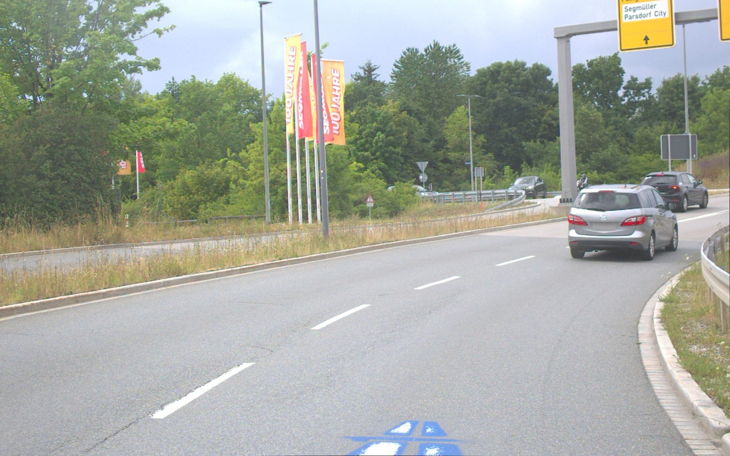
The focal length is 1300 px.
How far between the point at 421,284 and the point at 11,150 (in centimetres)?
1784

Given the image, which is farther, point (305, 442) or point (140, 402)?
point (140, 402)

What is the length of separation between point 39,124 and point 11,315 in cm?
2276

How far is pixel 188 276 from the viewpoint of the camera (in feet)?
70.6

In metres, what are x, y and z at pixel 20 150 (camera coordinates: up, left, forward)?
(1.98, 9.36, 35.68)

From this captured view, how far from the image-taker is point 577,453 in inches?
315

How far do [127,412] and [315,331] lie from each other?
5677mm

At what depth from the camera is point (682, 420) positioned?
919 cm

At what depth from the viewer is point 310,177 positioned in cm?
5633

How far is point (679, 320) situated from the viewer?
49.2 feet

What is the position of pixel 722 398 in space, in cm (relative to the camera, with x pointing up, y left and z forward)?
(-127, -263, 951)

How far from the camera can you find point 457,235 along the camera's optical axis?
3456 centimetres

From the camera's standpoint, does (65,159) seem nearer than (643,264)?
No

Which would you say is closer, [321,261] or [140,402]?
[140,402]

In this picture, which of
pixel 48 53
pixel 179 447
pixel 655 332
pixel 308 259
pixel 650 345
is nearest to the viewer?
pixel 179 447

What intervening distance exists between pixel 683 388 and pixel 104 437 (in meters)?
4.98

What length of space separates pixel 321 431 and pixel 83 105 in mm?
32403

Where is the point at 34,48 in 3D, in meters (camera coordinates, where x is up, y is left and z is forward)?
(5.29, 9.99, 39.67)

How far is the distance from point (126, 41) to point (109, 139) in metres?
2.94

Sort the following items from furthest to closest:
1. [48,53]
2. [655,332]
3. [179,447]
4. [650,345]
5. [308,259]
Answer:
[48,53] → [308,259] → [655,332] → [650,345] → [179,447]

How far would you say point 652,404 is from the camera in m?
10.0

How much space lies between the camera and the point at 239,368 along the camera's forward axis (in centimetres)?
1161

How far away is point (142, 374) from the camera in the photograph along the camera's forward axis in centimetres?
1123
